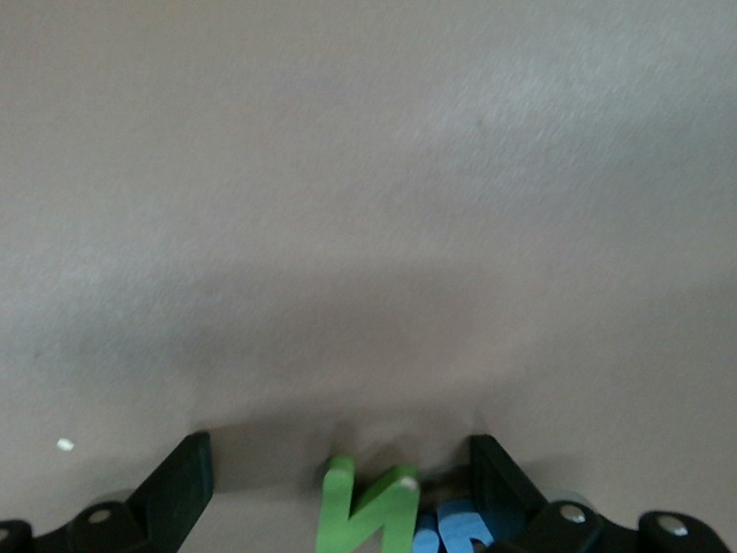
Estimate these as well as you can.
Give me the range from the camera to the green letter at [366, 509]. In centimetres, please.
About 14 centimetres
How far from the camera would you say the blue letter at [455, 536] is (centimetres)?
About 14 centimetres
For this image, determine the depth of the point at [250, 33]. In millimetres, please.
About 130 millimetres
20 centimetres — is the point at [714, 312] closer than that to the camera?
Yes
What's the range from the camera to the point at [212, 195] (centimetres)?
About 14 centimetres
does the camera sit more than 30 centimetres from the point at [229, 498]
No
